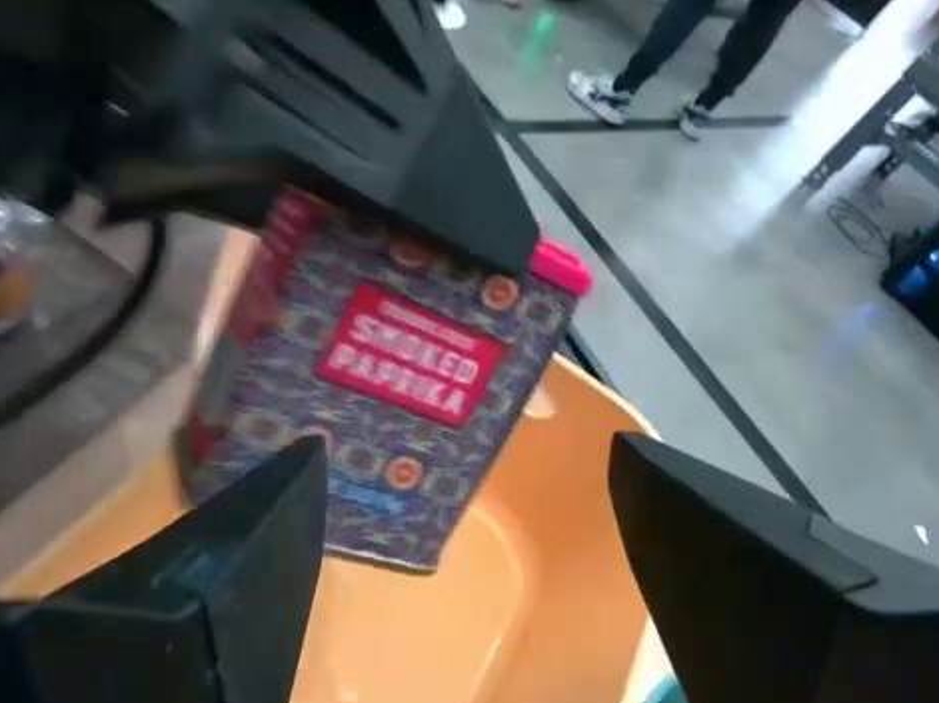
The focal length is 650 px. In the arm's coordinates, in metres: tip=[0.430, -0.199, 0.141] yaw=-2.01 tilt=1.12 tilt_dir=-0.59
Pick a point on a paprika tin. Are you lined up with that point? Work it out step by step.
Paprika tin: at (388, 378)
Going straight down, the gripper lands at: (395, 576)
Offset right in the image ≈ -0.012 m
Offset up in the image ≈ 0.024 m
Image right, in the arm's axes = (cos(yaw), sin(yaw)) = (cos(-2.01), sin(-2.01)) = (-0.425, -0.905)
Image up, in the arm's axes = (-sin(yaw), cos(yaw)) = (0.905, -0.425)
Move = offset right × image right + offset up × image up = -0.012 × (-0.425, -0.905) + 0.024 × (0.905, -0.425) = (0.027, 0.001) m
Goal = tip + move = (0.430, -0.199) + (0.027, 0.001) = (0.457, -0.198) m
Length of the move = √(0.027² + 0.001²) = 0.027 m
Lined up (within 0.02 m)? 0.027 ≥ 0.02, so no
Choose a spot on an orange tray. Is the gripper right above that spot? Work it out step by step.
Orange tray: at (526, 578)
Going straight down, the gripper lands at: (395, 576)
Offset right in the image ≈ 0.077 m
Offset up in the image ≈ 0.044 m
Image right, in the arm's axes = (cos(yaw), sin(yaw)) = (cos(-2.01), sin(-2.01)) = (-0.425, -0.905)
Image up, in the arm's axes = (-sin(yaw), cos(yaw)) = (0.905, -0.425)
Move = offset right × image right + offset up × image up = 0.077 × (-0.425, -0.905) + 0.044 × (0.905, -0.425) = (0.007, -0.088) m
Goal = tip + move = (0.430, -0.199) + (0.007, -0.088) = (0.437, -0.287) m
Length of the move = √(0.007² + (-0.088)²) = 0.088 m
Lined up (within 0.02 m)? 0.088 ≥ 0.02, so no
